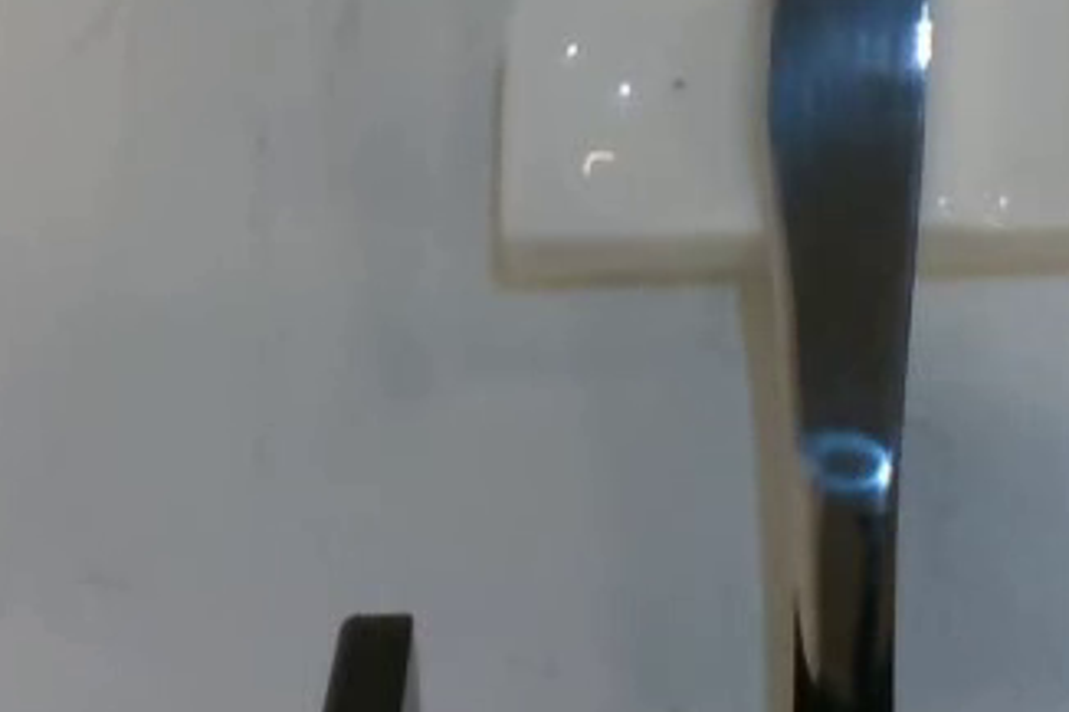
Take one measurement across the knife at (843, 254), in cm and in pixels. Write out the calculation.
Real size ≈ 1.4 cm
Edges: (781, 252), (912, 257)
Apparent size = √((912 − 781)² + (257 − 252)²) = 131 px
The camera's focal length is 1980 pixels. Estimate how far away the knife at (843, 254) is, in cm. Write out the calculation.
Distance from the camera = focal length × real size ÷ apparent size = 1980 × 1.4 ÷ 131 = 21.2 cm
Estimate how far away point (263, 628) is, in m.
0.240
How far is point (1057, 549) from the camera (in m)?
0.221
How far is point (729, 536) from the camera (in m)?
0.230
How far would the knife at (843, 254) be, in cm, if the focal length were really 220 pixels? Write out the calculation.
Distance from the camera = focal length × real size ÷ apparent size = 220 × 1.4 ÷ 131 = 2.4 cm
